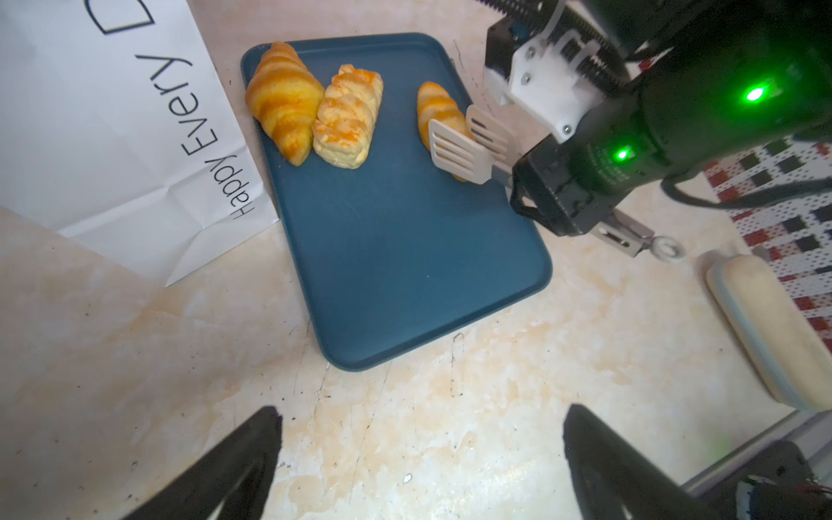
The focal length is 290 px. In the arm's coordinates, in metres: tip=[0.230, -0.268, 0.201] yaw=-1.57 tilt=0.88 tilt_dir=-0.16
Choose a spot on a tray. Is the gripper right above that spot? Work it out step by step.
Tray: at (405, 251)
Spot straight below the gripper: (378, 403)
Error right in the picture ~ 0.022 m
Error up in the picture ~ 0.139 m
Picture right, in the arm's axes = (cos(yaw), sin(yaw)) = (cos(-1.57), sin(-1.57)) = (0.001, -1.000)
Picture up, in the arm's axes = (-sin(yaw), cos(yaw)) = (1.000, 0.001)
Move = error right * picture right + error up * picture up = 0.022 * (0.001, -1.000) + 0.139 * (1.000, 0.001) = (0.139, -0.022) m
Target = tip + move = (0.230, -0.268) + (0.139, -0.022) = (0.369, -0.290) m
Distance to move = sqrt(0.139**2 + (-0.022)**2) = 0.141 m
Lined up (within 0.02 m)? 0.141 >= 0.02, so no
